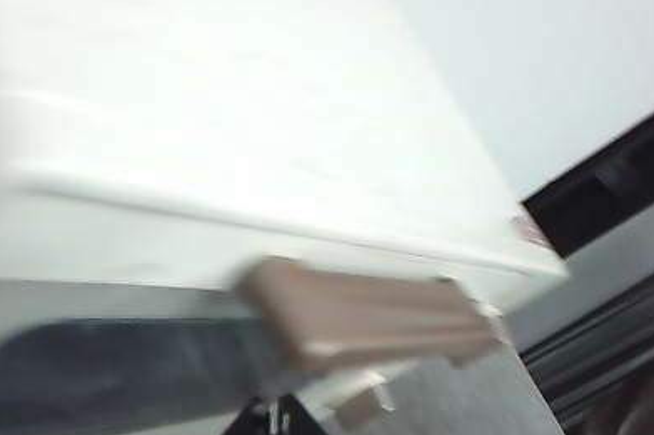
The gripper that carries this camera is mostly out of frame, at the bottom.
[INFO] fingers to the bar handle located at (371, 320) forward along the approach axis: 7 cm
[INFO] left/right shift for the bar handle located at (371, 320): right 2 cm
